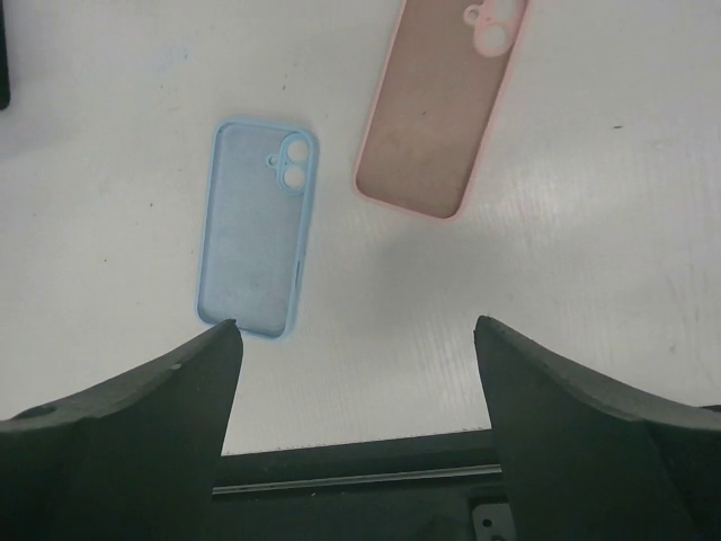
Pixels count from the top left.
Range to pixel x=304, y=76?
11.5 inches
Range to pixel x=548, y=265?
11.0 inches
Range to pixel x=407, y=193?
11.3 inches
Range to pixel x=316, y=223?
12.0 inches
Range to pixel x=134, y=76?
12.5 inches
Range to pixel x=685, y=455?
2.1 inches
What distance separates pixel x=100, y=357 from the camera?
14.2 inches
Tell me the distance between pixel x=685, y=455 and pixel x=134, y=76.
14.7 inches
